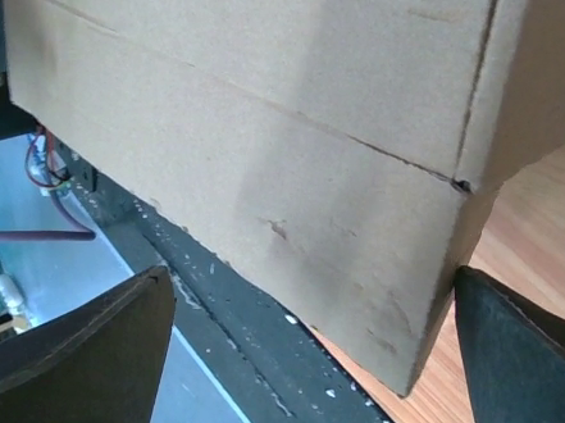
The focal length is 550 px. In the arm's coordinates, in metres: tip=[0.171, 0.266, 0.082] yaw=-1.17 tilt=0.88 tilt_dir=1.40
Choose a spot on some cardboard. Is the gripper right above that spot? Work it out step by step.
Cardboard: pixel (311, 68)
Spot straight below the gripper: (302, 272)
Offset right in the image ≈ 0.001 m
Offset up in the image ≈ 0.055 m
Image right, in the arm's axes = (cos(yaw), sin(yaw)) = (cos(-1.17), sin(-1.17)) = (0.390, -0.921)
Image up, in the arm's axes = (-sin(yaw), cos(yaw)) = (0.921, 0.390)
Move = offset right × image right + offset up × image up = 0.001 × (0.390, -0.921) + 0.055 × (0.921, 0.390) = (0.051, 0.021) m
New position = tip + move = (0.171, 0.266) + (0.051, 0.021) = (0.222, 0.287) m
Distance to move = √(0.051² + 0.021²) = 0.055 m
Lined up (within 0.02 m)? 0.055 ≥ 0.02, so no
